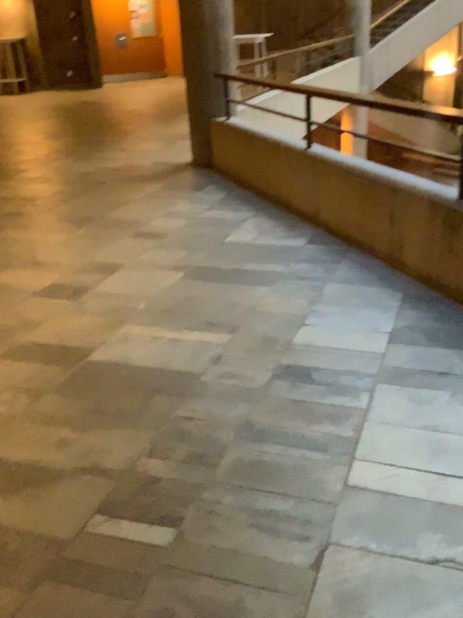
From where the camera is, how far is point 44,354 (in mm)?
3221

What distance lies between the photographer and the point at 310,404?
2682mm

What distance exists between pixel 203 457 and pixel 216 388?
47 cm

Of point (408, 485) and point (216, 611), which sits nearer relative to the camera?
point (216, 611)

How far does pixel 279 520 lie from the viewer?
2089mm

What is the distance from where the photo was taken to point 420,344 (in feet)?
10.1

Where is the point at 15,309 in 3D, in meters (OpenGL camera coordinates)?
(-1.19, 0.00, -3.74)

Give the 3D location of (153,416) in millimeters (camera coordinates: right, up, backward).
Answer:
(-308, -428, -2666)

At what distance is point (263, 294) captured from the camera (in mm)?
3749

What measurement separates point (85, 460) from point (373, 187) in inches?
106

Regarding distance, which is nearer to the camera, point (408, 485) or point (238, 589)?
point (238, 589)

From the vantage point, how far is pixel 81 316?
361 centimetres

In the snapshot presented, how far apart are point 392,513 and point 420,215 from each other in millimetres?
2194

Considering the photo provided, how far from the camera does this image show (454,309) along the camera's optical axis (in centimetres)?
343

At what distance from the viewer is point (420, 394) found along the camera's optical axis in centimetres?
269

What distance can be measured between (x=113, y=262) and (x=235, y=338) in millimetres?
1418

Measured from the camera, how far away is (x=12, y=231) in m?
5.05

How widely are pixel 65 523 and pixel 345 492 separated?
2.97ft

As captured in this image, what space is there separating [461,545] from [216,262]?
104 inches

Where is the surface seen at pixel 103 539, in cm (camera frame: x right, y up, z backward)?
(-39, -70, -206)
